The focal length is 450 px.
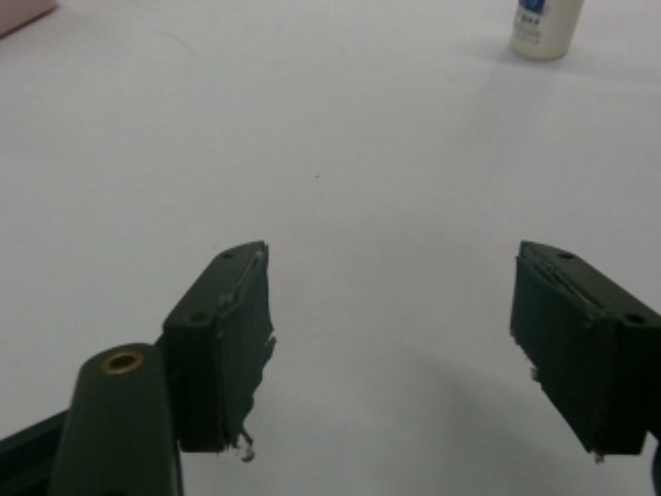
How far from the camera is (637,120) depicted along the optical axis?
195mm

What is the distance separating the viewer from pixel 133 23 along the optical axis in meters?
0.296

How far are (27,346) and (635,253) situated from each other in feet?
0.657

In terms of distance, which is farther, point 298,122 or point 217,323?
point 298,122

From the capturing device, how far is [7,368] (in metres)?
0.139

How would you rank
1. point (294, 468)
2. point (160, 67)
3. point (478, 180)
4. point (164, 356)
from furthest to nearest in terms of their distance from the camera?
point (160, 67)
point (478, 180)
point (294, 468)
point (164, 356)

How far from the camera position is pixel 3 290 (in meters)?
0.159

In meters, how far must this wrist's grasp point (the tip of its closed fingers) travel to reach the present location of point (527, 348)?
0.037

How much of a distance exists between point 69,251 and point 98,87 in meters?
0.119

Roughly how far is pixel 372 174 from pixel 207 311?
12.4 centimetres

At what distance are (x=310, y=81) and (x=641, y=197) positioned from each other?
0.161 m

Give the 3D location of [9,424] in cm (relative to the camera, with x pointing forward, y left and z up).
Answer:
(12.8, 8.8, -4.9)

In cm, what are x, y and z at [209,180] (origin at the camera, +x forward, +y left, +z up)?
(18.8, 5.0, 2.8)

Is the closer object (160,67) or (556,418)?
(556,418)

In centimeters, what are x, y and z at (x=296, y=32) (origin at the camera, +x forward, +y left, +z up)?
(27.3, 2.0, 13.1)

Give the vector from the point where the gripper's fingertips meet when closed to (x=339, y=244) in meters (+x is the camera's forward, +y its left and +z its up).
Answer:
(0.048, 0.011, 0.007)

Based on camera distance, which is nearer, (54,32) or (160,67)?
(160,67)

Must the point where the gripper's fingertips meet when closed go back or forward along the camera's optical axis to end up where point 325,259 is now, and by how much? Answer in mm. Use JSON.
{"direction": "forward", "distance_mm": 45}

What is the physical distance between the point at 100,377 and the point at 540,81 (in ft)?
0.759

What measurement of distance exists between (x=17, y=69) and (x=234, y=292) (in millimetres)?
270

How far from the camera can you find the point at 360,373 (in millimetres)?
128

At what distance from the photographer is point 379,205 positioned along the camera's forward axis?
0.172 meters

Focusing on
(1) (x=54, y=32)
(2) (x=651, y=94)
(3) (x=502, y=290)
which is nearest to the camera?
(3) (x=502, y=290)

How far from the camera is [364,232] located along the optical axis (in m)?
0.163

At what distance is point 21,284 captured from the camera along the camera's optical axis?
160 millimetres

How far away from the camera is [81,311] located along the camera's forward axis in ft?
0.494

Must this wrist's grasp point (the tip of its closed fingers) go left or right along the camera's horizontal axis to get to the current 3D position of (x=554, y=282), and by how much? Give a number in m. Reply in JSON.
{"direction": "right", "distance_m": 0.027}
